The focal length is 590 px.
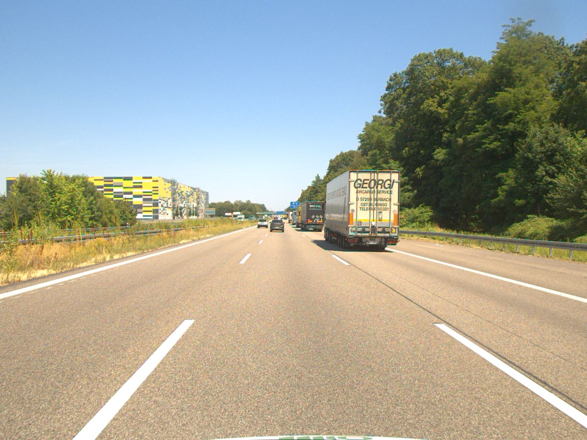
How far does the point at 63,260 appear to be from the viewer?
18.7m

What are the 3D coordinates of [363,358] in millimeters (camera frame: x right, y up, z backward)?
(771, -1453, -6548)

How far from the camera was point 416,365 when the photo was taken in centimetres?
625

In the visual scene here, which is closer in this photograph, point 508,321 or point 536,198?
point 508,321

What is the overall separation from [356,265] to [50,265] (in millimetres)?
9617

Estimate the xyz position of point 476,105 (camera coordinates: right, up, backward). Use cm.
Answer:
(2248, 1342, -7274)

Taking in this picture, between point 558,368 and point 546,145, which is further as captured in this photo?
point 546,145

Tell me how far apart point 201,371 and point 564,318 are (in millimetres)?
6331

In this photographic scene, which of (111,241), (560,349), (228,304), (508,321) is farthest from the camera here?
(111,241)

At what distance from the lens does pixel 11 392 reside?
513 cm

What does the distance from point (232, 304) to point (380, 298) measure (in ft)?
9.77

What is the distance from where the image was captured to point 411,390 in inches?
209

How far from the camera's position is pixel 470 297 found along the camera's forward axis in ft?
39.1

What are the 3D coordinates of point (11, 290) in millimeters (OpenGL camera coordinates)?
(-5856, -1397, -12338)

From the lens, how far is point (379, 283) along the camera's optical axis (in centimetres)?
1428

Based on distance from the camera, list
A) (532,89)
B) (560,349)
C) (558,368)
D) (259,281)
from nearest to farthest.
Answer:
(558,368) < (560,349) < (259,281) < (532,89)

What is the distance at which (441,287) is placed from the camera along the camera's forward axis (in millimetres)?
13699

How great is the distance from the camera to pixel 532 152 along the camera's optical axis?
202ft

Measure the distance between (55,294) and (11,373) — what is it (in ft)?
20.4

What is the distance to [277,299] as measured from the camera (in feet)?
36.9

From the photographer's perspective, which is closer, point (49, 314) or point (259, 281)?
point (49, 314)

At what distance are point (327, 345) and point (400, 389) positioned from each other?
1.88 m

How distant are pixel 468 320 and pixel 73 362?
5.84 meters
